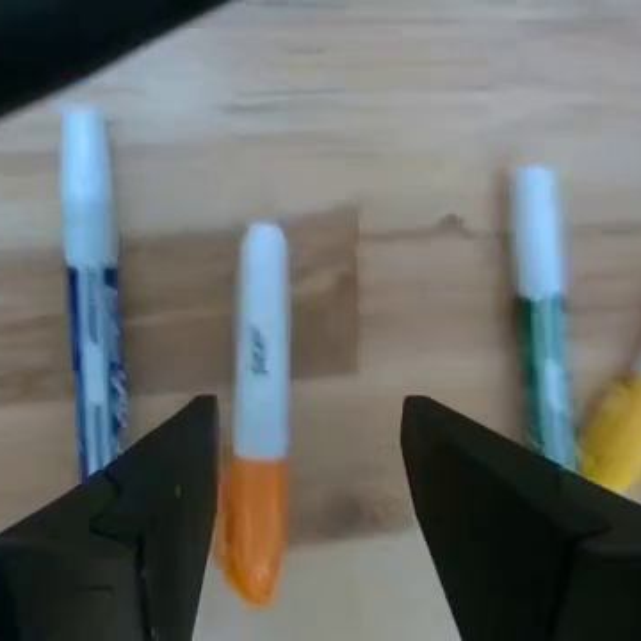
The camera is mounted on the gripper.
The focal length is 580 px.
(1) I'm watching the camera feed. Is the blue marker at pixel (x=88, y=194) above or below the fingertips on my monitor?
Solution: above
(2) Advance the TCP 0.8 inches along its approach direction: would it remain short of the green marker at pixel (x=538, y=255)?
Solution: yep
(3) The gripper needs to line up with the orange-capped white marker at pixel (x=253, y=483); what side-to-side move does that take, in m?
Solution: left 0.012
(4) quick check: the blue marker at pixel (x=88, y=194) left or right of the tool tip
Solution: left
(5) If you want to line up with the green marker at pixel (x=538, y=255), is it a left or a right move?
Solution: right
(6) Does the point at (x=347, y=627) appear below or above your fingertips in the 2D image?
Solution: below
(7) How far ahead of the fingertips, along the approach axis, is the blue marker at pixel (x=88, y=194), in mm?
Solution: 18
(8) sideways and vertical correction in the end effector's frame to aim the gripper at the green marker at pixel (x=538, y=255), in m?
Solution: right 0.053, up 0.025
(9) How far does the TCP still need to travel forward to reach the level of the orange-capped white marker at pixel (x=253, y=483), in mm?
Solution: 12
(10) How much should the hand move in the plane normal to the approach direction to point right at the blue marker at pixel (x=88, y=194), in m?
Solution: left 0.044, up 0.041
